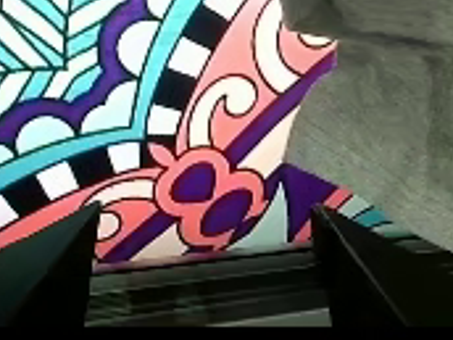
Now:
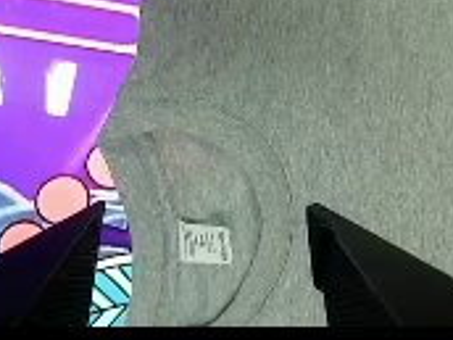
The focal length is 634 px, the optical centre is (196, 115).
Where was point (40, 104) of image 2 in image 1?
out of view
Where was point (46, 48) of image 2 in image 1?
out of view
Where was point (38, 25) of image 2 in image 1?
out of view
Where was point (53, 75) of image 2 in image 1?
out of view
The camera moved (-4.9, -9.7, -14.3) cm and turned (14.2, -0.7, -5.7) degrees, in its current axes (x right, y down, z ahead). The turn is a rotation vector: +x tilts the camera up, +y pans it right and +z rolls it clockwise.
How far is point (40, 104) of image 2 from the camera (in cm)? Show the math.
Match in image 1: out of view, so can't triangulate
Depth by eye ≈ 36.6 cm
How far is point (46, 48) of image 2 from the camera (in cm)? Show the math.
Match in image 1: out of view, so can't triangulate
Depth by eye ≈ 35.8 cm
